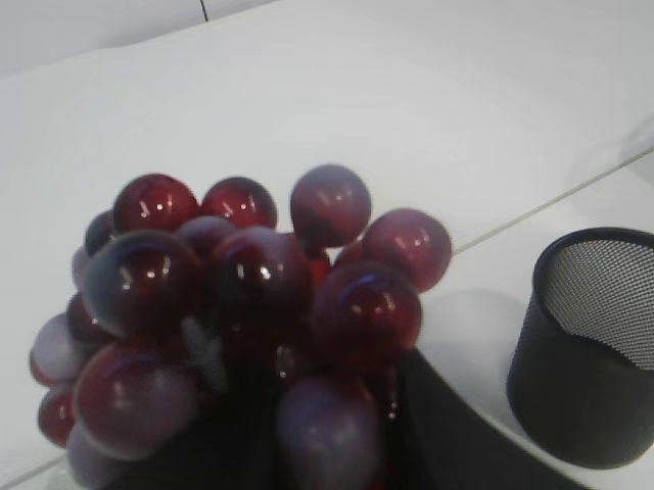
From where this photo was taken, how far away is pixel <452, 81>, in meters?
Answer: 0.520 meters
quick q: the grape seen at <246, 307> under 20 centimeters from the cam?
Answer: Yes
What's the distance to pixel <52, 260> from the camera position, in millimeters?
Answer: 399 millimeters
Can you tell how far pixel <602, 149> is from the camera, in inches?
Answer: 16.7 inches
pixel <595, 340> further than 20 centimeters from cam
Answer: Yes
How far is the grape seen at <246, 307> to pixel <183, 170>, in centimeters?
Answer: 39.0 centimeters
